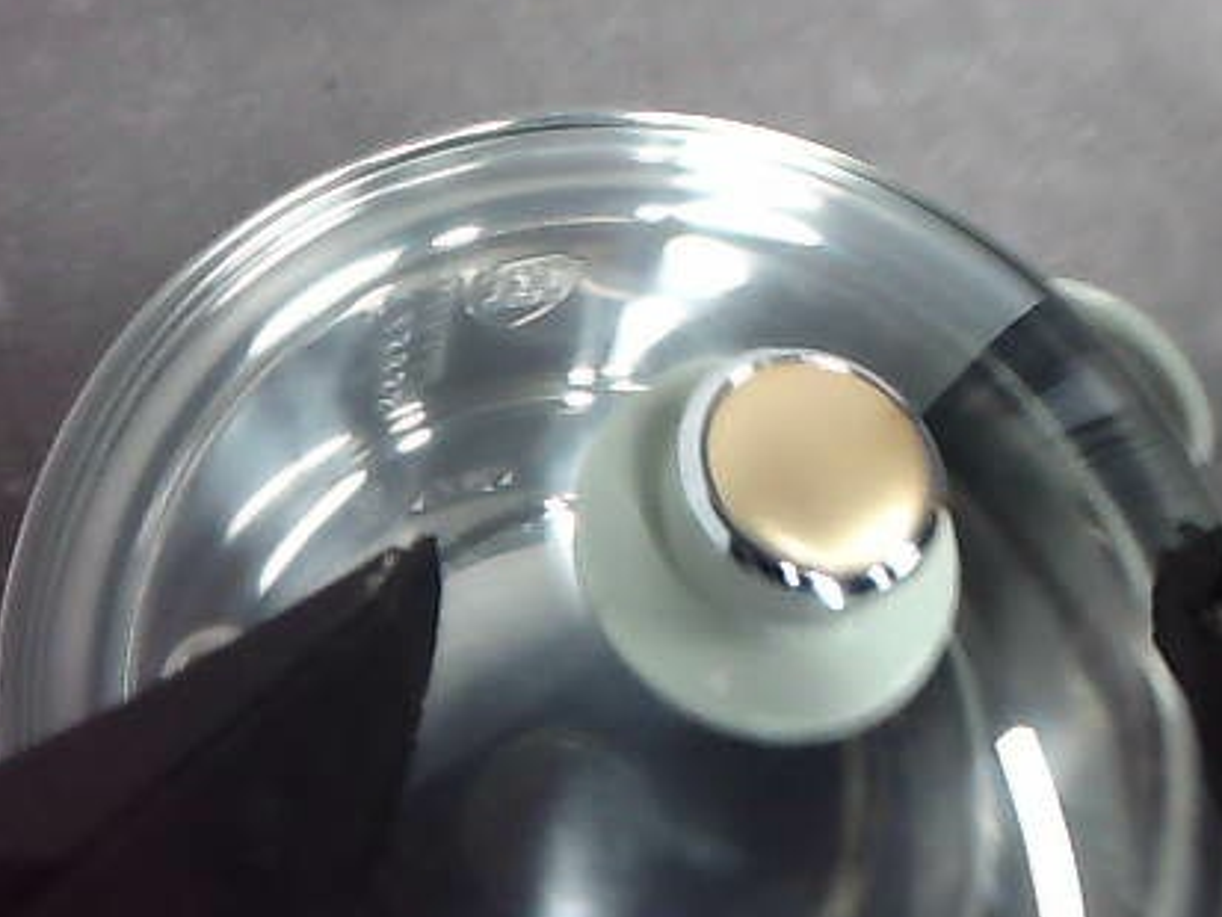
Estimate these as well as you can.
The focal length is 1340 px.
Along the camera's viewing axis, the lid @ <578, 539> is 23.2 centimetres out.
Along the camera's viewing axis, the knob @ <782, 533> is 21.0 centimetres out.
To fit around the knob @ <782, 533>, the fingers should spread 6.3 centimetres.
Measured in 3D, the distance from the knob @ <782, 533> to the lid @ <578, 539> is 4.2 centimetres.
